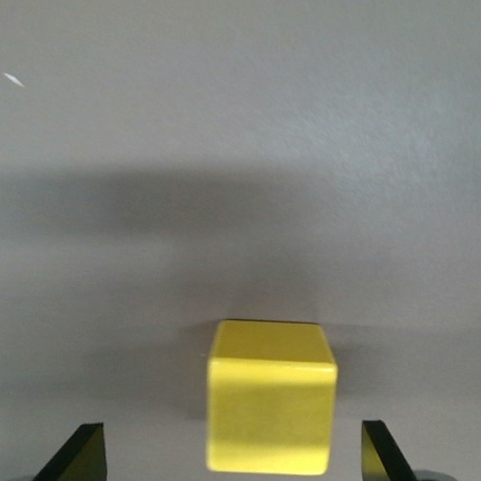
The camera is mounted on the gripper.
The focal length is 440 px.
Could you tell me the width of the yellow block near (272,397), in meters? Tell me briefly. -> The yellow block near (272,397) measures 0.049 m across.
